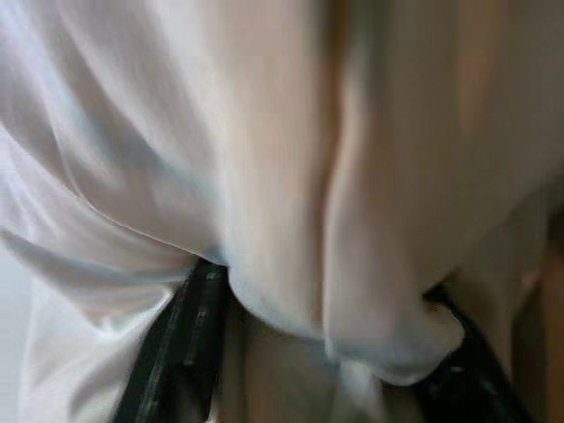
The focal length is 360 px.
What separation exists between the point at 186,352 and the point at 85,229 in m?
0.04

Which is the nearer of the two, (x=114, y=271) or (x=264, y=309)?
(x=264, y=309)

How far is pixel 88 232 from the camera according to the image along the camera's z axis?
87mm

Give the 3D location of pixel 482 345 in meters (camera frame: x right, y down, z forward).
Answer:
(0.037, 0.025, 0.068)

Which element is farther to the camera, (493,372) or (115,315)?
(115,315)

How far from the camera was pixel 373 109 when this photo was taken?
87 mm

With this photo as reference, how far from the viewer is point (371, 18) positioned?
9.0 centimetres

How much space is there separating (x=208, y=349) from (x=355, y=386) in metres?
0.03

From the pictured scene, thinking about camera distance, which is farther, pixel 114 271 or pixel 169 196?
pixel 114 271

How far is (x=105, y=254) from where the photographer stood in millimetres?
92

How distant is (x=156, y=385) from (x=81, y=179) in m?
0.04

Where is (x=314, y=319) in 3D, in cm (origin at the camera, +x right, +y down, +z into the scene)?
(0.5, 2.0, 6.7)

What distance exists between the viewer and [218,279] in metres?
0.08

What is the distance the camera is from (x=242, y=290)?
2.93 inches

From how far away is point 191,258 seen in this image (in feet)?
0.29

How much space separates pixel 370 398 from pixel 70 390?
8.3 centimetres

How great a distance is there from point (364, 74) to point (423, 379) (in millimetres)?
70

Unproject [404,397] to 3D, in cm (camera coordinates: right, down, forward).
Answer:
(2.4, 3.8, 7.4)

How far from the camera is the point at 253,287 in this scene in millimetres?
72

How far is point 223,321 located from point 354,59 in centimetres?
6.9

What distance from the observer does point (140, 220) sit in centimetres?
7.8
